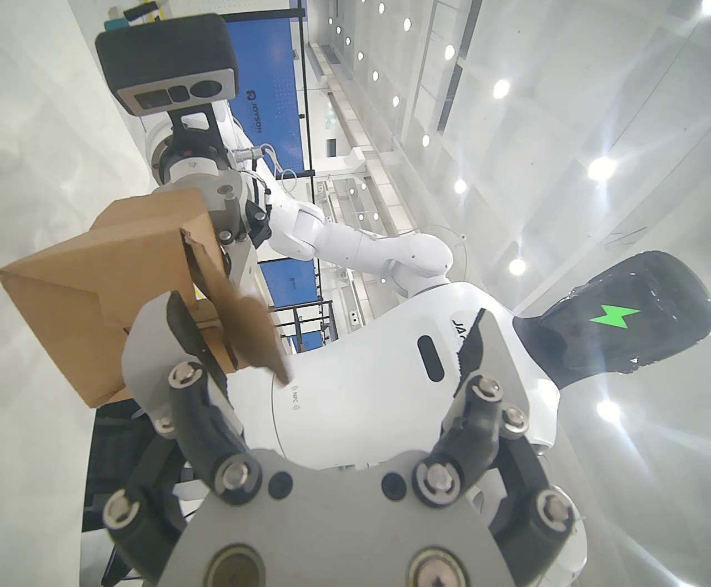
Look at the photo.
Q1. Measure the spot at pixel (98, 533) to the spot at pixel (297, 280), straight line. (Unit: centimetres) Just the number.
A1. 439.5

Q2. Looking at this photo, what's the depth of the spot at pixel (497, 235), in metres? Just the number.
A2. 4.439

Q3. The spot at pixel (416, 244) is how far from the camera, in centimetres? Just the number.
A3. 54.8

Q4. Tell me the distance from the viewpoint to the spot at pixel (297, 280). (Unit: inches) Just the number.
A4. 189.3

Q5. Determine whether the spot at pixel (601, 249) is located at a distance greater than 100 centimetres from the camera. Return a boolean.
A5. True

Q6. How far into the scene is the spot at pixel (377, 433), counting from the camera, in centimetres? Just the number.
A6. 39.2

